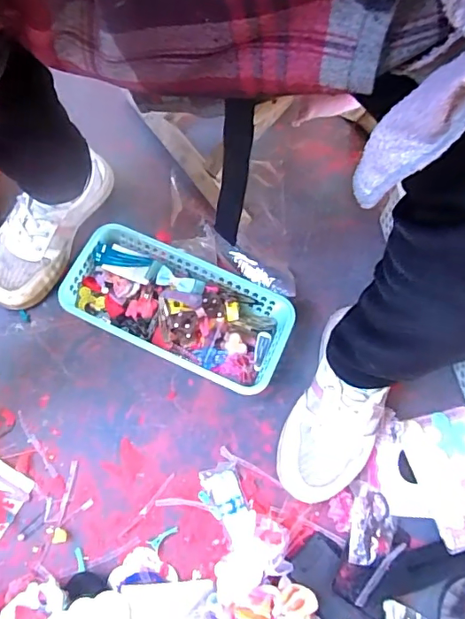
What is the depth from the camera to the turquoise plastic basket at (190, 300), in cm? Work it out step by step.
Edge pixels: (73, 263), (281, 358)
Real span parallel to the image plane ≈ 28.1 cm
Apparent span = √((281 - 73)² + (358 - 263)²) = 229 px
Focal length ≈ 490 px
Depth = focal length · real span / apparent span = 490 · 28.1 / 229 = 60.1 cm
